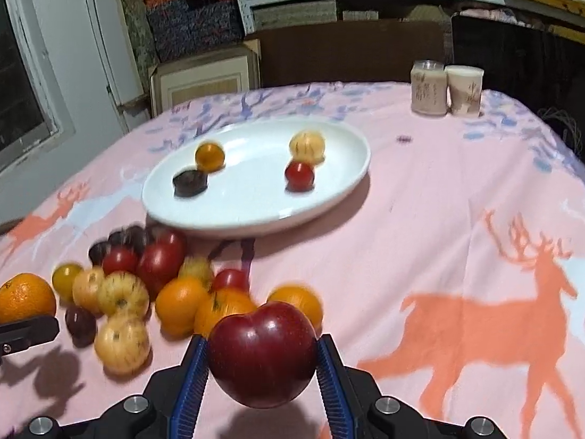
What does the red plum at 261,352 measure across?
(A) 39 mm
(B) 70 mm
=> (A) 39 mm
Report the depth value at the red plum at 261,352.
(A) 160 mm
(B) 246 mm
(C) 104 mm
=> (C) 104 mm
